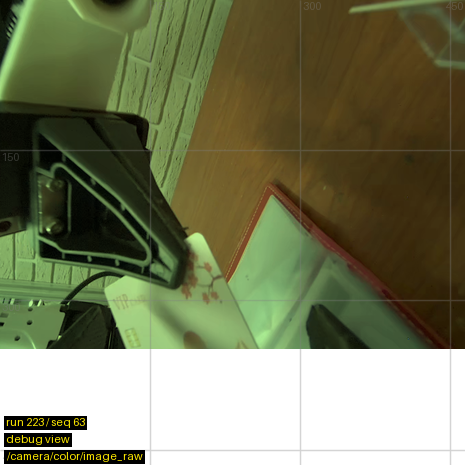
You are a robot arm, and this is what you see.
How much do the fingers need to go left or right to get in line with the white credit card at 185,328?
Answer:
left 0.7 centimeters
